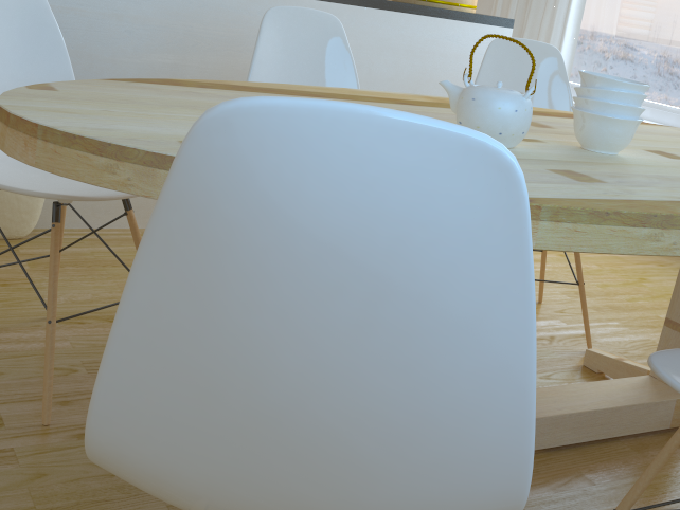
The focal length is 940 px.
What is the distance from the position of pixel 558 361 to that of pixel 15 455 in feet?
5.15

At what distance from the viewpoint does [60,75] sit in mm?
2331

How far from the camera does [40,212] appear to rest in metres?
3.17

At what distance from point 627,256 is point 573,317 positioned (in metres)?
1.09

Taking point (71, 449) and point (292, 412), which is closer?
point (292, 412)

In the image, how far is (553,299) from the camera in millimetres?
3369

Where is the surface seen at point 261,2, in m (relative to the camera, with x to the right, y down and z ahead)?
(-0.29, -0.93, 3.41)

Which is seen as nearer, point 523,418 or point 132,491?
point 523,418

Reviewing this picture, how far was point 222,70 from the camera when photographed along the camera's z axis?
11.2 ft

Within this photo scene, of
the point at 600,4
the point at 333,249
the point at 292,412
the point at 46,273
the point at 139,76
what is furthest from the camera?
the point at 600,4

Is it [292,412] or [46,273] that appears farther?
[46,273]

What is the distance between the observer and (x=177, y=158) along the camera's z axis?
2.42 feet

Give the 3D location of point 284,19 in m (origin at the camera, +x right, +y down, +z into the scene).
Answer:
(-0.16, -0.69, 2.73)

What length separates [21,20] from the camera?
7.37 ft

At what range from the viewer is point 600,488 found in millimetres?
2087

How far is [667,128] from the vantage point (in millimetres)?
2634

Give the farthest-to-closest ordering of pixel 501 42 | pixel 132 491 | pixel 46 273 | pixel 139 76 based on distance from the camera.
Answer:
1. pixel 139 76
2. pixel 501 42
3. pixel 46 273
4. pixel 132 491

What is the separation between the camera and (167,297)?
0.81 metres

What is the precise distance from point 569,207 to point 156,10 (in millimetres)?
2278

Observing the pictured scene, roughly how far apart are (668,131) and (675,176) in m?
0.85

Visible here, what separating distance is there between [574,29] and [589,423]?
3.29 meters

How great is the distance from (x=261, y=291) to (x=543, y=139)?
4.46 ft

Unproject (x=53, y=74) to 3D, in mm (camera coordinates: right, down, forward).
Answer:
(-709, -447, 2316)
